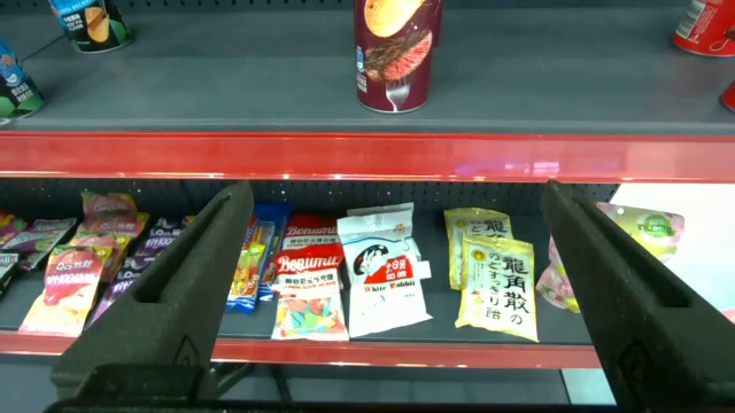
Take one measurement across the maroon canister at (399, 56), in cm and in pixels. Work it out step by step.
True size ≈ 5.9 cm
Edges: (356, 56), (431, 56)
Apparent size = 431 - 356 = 75 px
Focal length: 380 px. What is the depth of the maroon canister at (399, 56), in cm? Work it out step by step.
Depth = focal length * true size / apparent size = 380 * 5.9 / 75 = 29.9 cm
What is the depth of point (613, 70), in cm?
37.9
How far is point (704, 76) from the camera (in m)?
0.371
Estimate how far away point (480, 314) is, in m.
0.615
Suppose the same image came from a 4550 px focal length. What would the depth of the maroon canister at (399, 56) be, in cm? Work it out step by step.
Depth = focal length * true size / apparent size = 4550 * 5.9 / 75 = 357.9 cm
